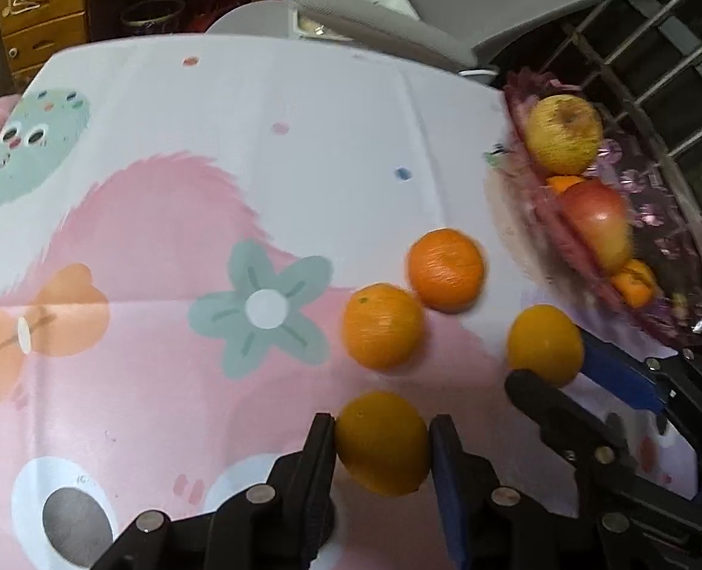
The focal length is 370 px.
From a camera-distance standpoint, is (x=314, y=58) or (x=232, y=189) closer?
(x=232, y=189)

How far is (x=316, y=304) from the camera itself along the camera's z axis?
19.7cm

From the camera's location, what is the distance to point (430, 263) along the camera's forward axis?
0.631ft

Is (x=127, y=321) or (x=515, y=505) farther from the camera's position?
(x=127, y=321)

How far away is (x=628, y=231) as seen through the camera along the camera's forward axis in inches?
8.08

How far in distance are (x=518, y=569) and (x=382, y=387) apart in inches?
5.57

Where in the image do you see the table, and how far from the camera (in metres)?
[149,123], 0.213 metres

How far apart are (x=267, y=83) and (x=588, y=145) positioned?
0.844ft

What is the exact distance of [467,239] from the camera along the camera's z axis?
197 millimetres

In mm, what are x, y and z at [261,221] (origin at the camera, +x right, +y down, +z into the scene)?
(-51, -37, 207)

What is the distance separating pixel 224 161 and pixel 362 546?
23.3cm

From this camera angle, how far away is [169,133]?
21.4 cm

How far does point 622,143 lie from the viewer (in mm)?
313

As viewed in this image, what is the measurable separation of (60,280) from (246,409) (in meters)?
0.128

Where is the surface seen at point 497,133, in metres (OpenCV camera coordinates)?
(0.138, -0.153, 0.323)

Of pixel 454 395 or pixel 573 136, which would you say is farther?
pixel 573 136

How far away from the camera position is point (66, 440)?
0.130 metres

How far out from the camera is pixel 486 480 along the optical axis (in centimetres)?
7.8
